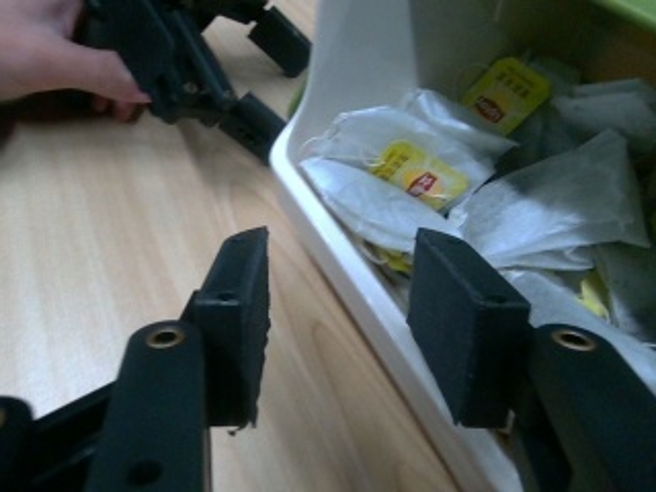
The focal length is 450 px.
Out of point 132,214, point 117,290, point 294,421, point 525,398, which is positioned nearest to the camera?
point 525,398

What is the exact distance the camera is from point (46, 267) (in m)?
0.188

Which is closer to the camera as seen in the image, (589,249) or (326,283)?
(589,249)

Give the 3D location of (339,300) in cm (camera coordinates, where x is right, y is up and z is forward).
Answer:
(0.4, -2.3, 19.0)

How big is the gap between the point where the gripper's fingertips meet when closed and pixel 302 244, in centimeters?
9.6

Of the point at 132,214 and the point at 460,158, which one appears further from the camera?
the point at 132,214

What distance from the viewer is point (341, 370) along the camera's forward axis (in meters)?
0.172

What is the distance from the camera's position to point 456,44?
16.3 cm

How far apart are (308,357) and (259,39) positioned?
203 millimetres

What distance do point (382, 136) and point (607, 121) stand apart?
6.8 cm

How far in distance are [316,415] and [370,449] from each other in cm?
2.2

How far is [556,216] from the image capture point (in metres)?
0.136

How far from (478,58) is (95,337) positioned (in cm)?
18.4

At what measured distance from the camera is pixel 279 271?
0.647 ft

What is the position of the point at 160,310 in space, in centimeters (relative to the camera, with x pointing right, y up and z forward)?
(-7.0, -2.7, 18.1)

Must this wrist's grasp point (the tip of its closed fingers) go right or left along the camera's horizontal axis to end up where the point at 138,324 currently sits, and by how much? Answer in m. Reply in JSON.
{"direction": "left", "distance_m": 0.078}

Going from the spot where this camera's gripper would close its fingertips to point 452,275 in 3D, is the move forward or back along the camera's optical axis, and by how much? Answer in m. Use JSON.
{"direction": "back", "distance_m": 0.028}

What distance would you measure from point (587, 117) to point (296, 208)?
0.097m

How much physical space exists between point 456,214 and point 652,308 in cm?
6.2

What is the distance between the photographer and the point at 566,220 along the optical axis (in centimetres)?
13.3

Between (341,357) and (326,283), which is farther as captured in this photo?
(326,283)

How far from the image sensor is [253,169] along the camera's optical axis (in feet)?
0.776

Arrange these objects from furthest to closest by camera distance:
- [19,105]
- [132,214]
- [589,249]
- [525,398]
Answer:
[19,105] → [132,214] → [589,249] → [525,398]

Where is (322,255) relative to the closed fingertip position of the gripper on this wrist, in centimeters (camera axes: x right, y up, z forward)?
(-0.3, 0.3, 4.3)

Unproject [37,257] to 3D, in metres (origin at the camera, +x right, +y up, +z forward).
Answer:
(-0.131, -0.005, 0.191)

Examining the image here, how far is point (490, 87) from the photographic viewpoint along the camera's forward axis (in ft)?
0.581

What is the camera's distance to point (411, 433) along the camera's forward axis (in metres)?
0.159
